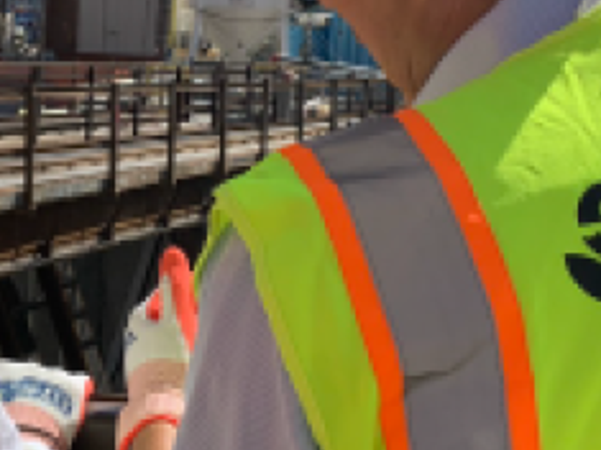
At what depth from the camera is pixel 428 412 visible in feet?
4.11

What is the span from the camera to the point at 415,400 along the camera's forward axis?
1249 millimetres

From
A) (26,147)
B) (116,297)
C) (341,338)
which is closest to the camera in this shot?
(341,338)

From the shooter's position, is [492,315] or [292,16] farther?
[292,16]

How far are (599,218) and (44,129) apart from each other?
1433 centimetres

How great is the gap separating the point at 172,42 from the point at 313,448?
1370 inches

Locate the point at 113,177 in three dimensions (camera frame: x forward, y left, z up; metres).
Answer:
(12.13, 1.95, 0.49)

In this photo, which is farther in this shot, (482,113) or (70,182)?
(70,182)

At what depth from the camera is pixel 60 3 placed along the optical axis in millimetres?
32897

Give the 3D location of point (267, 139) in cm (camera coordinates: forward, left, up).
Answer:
(1749, 50, 127)

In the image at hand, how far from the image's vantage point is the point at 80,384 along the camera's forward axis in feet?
7.31

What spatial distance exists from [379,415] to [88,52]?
3287cm

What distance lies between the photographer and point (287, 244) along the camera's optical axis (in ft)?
4.05

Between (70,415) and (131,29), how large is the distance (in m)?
32.2

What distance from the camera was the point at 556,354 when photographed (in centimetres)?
127

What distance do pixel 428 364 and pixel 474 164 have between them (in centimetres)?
22

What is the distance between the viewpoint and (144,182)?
12.9m

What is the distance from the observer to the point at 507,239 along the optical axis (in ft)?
4.18

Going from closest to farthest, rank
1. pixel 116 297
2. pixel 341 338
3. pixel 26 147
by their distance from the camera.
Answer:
1. pixel 341 338
2. pixel 26 147
3. pixel 116 297

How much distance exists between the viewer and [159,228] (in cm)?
1335

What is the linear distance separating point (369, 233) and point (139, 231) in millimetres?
11903

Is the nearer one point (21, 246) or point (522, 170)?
point (522, 170)

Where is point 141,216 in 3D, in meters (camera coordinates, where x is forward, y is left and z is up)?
(13.20, 1.80, 0.10)
